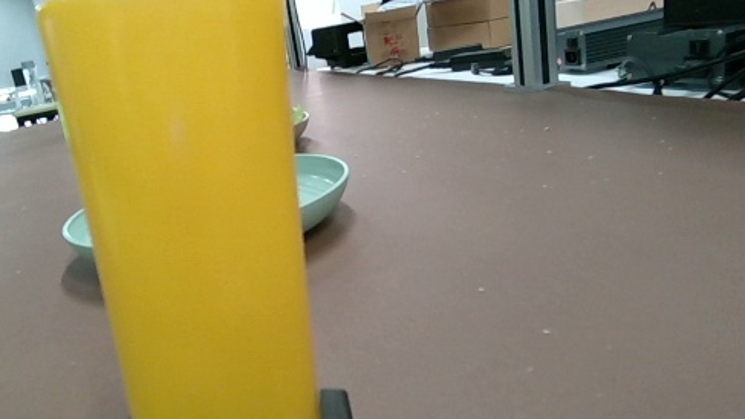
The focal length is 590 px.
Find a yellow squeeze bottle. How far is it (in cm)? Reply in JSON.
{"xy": [164, 25], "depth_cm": 8.9}
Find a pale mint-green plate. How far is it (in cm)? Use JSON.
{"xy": [331, 167], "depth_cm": 43.9}
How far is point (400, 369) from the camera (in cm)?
21.6
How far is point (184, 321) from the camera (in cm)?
10.2
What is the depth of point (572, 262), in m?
0.273
